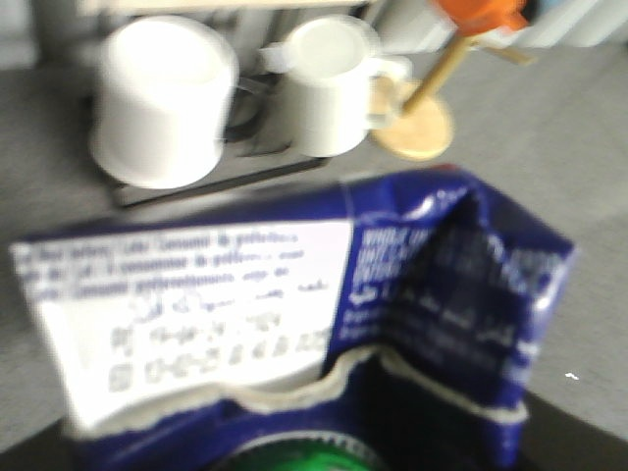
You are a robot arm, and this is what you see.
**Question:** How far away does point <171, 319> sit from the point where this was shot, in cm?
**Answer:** About 5.9 cm.

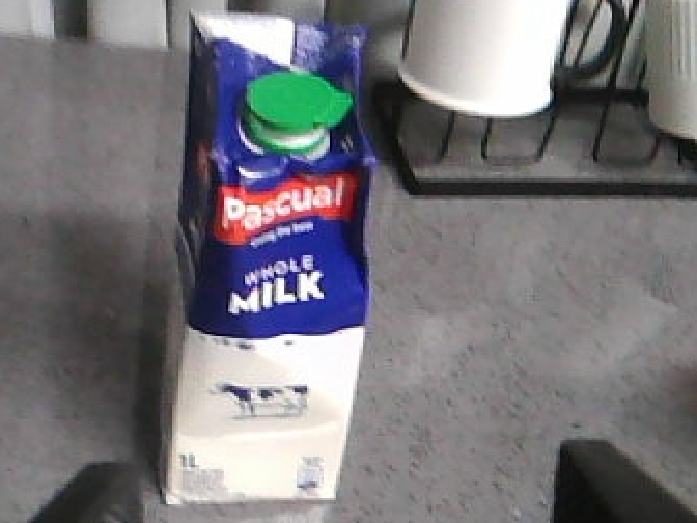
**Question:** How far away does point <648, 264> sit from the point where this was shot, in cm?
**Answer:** About 63.0 cm.

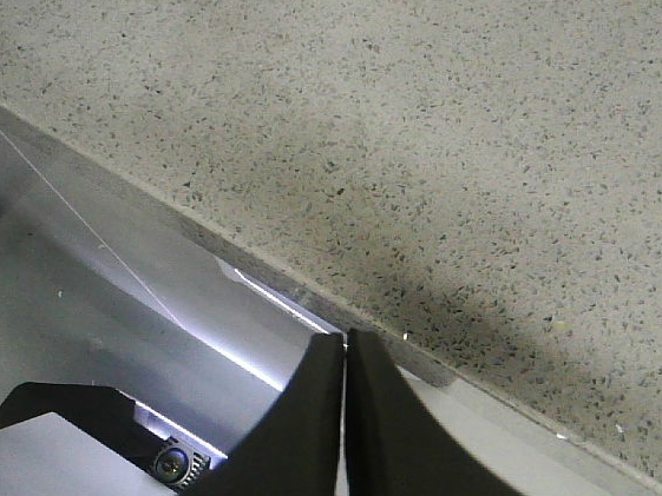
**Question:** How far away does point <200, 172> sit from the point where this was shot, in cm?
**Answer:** About 25.4 cm.

